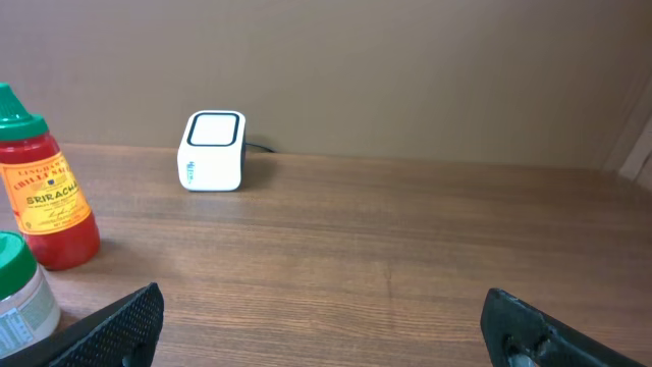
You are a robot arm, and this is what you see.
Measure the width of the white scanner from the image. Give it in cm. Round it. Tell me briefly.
Around 9 cm across.
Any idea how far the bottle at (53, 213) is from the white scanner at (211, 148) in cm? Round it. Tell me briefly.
It's about 21 cm.
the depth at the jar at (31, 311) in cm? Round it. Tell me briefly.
The camera is 24 cm from the jar at (31, 311).
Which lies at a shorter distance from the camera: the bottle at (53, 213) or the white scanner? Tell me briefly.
The bottle, it seems.
